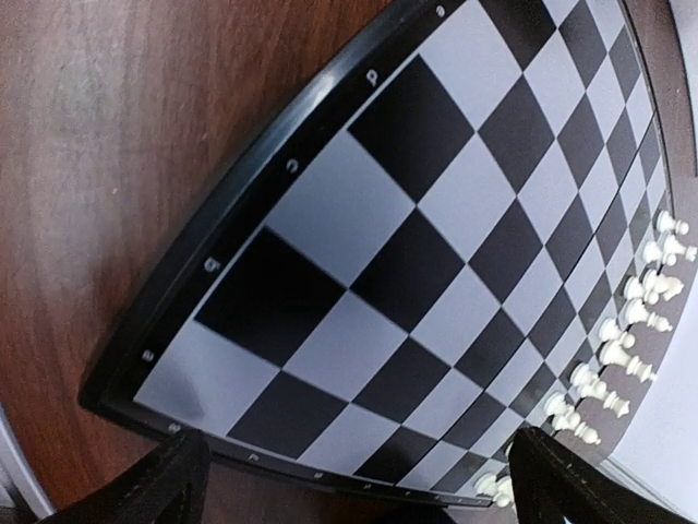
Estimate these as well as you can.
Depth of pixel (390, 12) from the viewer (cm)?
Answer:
Around 8.4cm
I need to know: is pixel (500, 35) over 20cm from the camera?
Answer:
No
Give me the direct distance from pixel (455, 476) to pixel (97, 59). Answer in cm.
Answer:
Around 24.1cm
